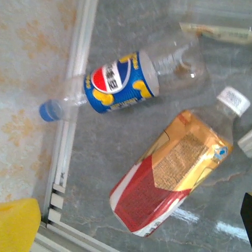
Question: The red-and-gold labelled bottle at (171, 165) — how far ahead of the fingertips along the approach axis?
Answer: 9.9 centimetres.

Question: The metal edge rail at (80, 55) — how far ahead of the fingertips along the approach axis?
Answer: 29.2 centimetres.

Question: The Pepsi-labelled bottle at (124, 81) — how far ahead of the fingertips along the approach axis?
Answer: 15.9 centimetres.

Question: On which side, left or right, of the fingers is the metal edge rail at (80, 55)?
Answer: Left.

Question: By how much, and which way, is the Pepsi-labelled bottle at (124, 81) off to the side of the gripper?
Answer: Left by 1.7 centimetres.

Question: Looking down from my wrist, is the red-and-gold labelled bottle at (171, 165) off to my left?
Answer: No.

